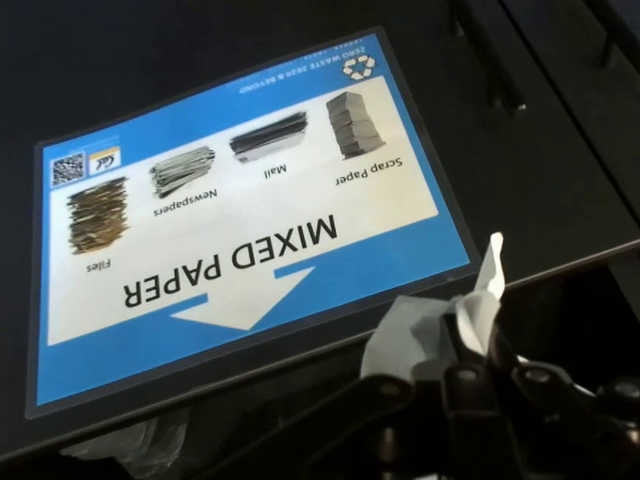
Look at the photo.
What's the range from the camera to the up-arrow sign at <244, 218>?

37.4 centimetres

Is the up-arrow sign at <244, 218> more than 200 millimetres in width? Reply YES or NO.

YES

